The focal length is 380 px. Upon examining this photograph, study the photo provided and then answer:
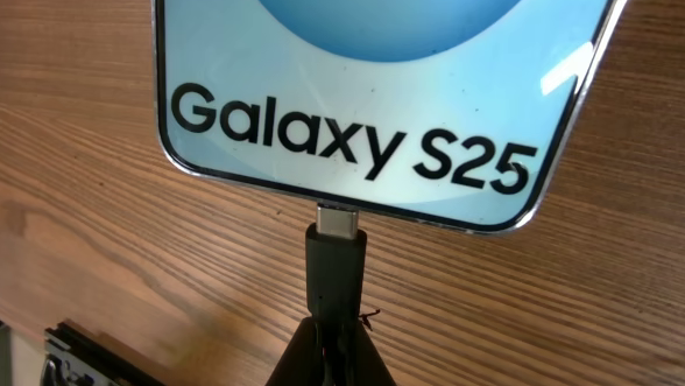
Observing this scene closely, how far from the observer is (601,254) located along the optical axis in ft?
0.65

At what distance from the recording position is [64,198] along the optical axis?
0.38 metres

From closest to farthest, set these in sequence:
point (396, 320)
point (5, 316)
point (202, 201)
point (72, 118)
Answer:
1. point (396, 320)
2. point (202, 201)
3. point (72, 118)
4. point (5, 316)

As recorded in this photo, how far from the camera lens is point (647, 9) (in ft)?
0.57

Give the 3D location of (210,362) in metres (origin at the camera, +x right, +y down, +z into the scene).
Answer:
(-0.118, 0.151, 0.331)

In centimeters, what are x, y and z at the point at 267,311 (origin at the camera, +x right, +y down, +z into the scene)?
(-5.9, 9.3, 29.4)

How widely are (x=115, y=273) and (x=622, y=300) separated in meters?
0.41

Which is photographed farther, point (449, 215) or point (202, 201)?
point (202, 201)

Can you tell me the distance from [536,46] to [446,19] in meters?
0.01

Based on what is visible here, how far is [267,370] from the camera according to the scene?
0.999 feet

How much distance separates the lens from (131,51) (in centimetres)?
30.9

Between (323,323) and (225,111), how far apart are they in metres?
0.05

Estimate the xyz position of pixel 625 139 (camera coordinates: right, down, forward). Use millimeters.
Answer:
(137, -26, 185)

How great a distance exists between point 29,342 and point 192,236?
34.2 cm

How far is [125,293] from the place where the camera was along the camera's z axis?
0.36m

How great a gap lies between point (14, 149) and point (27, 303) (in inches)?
7.48

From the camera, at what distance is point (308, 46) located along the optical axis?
0.06m

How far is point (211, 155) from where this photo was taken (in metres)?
0.07

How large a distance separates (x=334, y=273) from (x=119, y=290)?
0.37m

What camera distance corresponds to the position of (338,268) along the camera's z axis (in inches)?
3.22

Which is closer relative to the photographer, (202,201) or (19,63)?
(202,201)

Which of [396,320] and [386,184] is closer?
[386,184]

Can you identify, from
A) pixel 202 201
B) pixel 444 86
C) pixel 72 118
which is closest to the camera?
pixel 444 86
